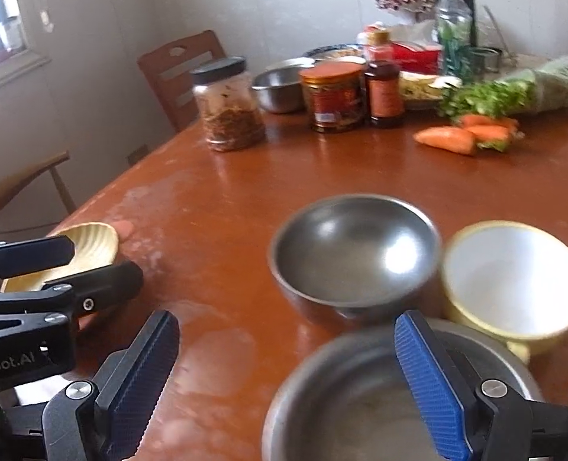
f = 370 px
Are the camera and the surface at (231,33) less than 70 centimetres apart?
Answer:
Nope.
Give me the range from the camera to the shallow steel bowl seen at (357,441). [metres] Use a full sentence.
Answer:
The depth of the shallow steel bowl seen at (357,441) is 0.194 metres.
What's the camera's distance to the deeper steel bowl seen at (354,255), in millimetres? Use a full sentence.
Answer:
From the lens, the deeper steel bowl seen at (354,255) is about 282 millimetres away.
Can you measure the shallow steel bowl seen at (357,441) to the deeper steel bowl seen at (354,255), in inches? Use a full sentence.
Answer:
The distance of the shallow steel bowl seen at (357,441) from the deeper steel bowl seen at (354,255) is about 5.6 inches.
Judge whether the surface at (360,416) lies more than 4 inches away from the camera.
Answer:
Yep.
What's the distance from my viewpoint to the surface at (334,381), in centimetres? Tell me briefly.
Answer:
The surface at (334,381) is at a depth of 20.1 centimetres.
